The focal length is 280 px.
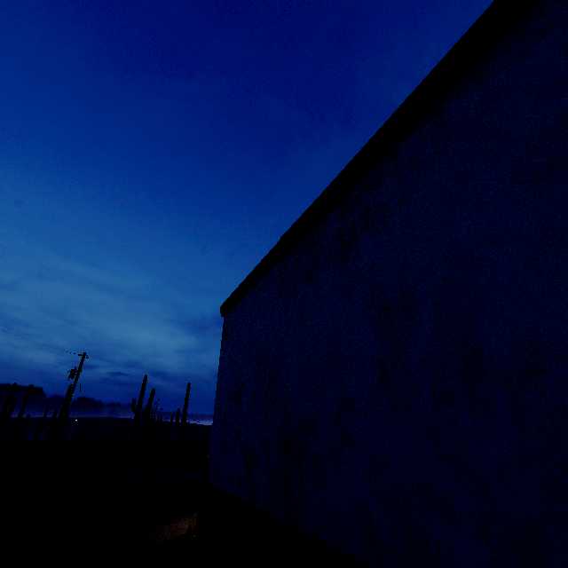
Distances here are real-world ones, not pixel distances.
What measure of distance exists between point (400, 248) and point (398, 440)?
55.8 inches

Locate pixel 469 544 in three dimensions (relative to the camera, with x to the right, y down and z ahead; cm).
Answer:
(95, 133, 145)

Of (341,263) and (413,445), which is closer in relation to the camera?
(413,445)

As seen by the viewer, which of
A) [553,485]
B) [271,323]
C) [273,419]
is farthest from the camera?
[271,323]

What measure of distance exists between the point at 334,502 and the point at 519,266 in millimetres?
2210

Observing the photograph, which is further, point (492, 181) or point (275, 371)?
point (275, 371)

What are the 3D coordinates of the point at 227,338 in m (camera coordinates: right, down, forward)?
(-1.18, 1.14, 5.92)

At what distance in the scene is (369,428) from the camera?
2.17 meters

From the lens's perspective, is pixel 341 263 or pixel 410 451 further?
pixel 341 263

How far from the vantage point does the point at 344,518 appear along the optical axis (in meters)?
2.18

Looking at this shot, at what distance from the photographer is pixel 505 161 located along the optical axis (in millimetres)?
1721

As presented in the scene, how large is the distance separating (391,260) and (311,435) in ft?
6.03

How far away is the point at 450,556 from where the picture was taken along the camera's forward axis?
1511mm

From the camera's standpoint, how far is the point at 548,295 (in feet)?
4.57

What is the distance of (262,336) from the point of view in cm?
436

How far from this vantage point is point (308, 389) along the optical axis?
2986mm

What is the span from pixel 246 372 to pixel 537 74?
4485 millimetres

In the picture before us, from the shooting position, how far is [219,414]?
17.4 ft

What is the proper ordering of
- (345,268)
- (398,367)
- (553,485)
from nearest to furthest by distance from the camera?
(553,485)
(398,367)
(345,268)

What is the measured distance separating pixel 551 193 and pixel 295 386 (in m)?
2.71

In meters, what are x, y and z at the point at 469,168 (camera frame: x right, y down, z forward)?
(1.25, -0.78, 1.92)

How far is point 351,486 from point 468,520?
90 centimetres

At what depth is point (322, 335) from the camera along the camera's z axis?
298 centimetres
